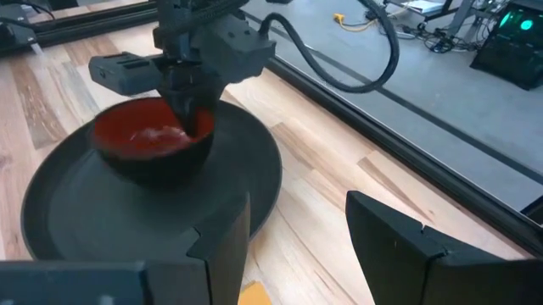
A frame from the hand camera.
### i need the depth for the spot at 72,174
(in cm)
The camera is 29.7 cm from the spot at 72,174.

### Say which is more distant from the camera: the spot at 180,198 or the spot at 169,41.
Probably the spot at 180,198.

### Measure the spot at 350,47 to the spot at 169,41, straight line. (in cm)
Best guess: 253.7 cm.

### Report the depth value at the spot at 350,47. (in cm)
249.0 cm from the camera.

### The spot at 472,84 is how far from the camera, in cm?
Estimated at 213.5 cm.

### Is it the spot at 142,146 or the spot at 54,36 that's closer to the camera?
The nearer one is the spot at 142,146.

